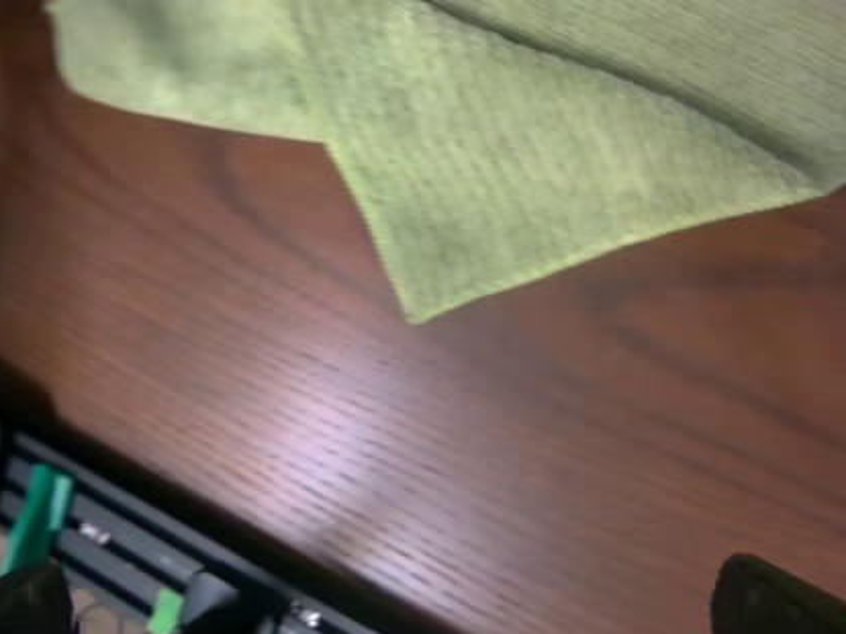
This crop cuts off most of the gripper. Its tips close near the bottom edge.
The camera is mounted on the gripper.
Query: lateral delta fingertips to the cloth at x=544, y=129
I need it in millimeters. A rough figure will do. Number only. Use signs: + is right.
Result: 59
Query: on the wrist cam picture how far up or down is the cloth from where the fingers aim
I need it in millimeters. A rough figure will do. Number only. Use signs: + is up.
Result: 48
Query: By how much should the gripper move forward to bring its tips level with the cloth, in millimeters? A rough figure will do. Number only.
Result: 190
